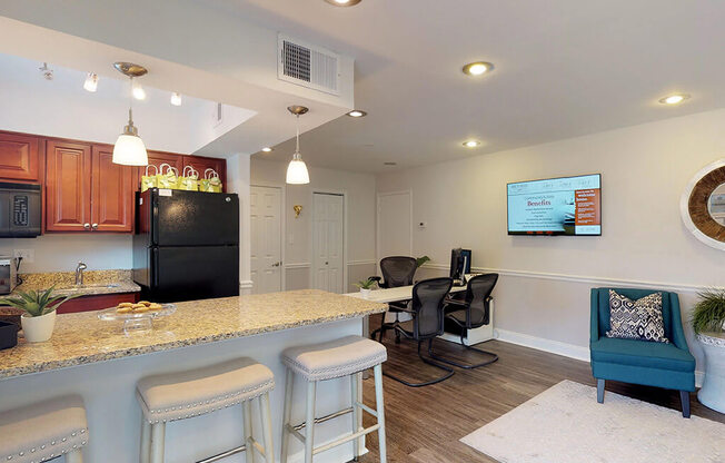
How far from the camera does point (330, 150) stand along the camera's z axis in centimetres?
475

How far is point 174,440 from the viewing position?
170cm

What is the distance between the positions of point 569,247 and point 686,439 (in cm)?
207

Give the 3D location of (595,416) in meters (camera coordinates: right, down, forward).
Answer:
(1.76, 1.40, 2.79)

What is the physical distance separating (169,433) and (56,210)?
238 cm

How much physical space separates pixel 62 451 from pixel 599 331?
152 inches

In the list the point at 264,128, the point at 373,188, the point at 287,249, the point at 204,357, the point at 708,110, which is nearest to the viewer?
the point at 204,357

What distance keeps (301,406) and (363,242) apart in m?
4.52

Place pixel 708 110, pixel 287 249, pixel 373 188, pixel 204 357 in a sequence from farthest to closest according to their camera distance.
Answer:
pixel 373 188 > pixel 287 249 > pixel 708 110 > pixel 204 357

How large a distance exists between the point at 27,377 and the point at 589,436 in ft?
10.3

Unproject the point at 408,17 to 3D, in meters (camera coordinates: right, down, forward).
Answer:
(0.22, -1.03, 1.78)

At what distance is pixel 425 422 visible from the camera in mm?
2742

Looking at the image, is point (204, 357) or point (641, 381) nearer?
point (204, 357)

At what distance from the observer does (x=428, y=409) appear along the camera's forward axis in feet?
9.68

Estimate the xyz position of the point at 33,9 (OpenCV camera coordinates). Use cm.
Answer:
(-122, -82, 137)

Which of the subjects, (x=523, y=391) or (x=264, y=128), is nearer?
(x=264, y=128)

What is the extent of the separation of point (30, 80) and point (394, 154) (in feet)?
12.1

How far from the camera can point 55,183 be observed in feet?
9.93

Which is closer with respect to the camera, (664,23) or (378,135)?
(664,23)

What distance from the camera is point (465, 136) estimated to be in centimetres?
402

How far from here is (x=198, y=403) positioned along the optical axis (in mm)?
1454

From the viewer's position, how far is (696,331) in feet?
10.1

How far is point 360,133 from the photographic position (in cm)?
389
